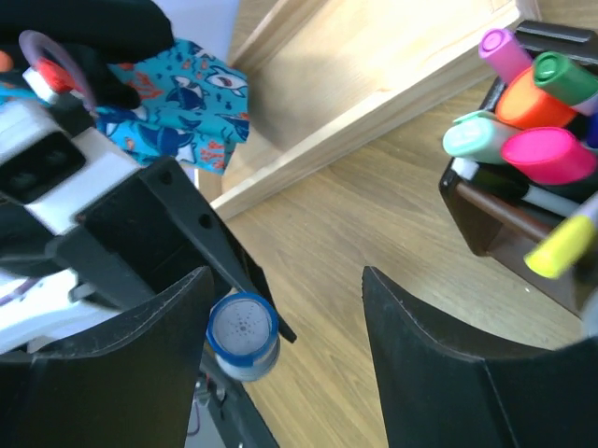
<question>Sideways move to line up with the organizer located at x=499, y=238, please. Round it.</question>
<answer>15 cm to the right</answer>
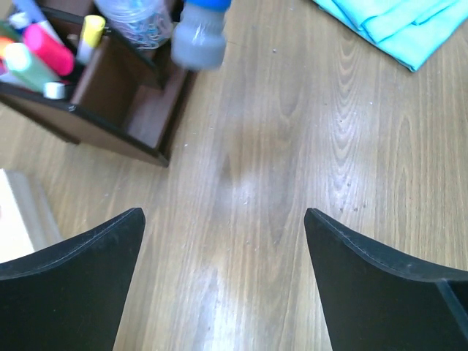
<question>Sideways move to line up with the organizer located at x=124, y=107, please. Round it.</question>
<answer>11 cm to the left</answer>
